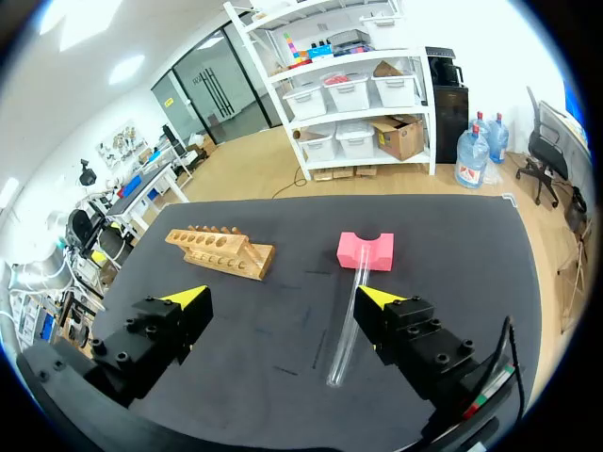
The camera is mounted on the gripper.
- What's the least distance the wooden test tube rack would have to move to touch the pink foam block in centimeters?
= 12.4
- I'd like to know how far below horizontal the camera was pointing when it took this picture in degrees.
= 44
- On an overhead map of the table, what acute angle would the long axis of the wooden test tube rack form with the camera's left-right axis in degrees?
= 14
